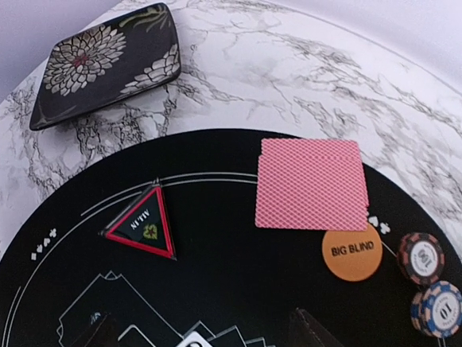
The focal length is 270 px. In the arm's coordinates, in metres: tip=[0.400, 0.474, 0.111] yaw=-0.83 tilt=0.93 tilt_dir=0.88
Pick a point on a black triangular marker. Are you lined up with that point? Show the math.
Black triangular marker: at (141, 227)
Going straight down, the gripper lands at: (227, 321)
Error right in the picture ≈ -0.067 m
Error up in the picture ≈ 0.073 m
Picture right, in the arm's axes = (cos(yaw), sin(yaw)) = (cos(-0.83), sin(-0.83)) = (0.675, -0.738)
Picture up, in the arm's axes = (-sin(yaw), cos(yaw)) = (0.738, 0.675)
Move = error right · picture right + error up · picture up = -0.067 · (0.675, -0.738) + 0.073 · (0.738, 0.675) = (0.009, 0.099) m
New position = tip + move = (0.400, 0.474) + (0.009, 0.099) = (0.409, 0.573) m
Length of the move = √(0.009² + 0.099²) = 0.099 m
Lined up (within 0.02 m)? 0.099 ≥ 0.02, so no
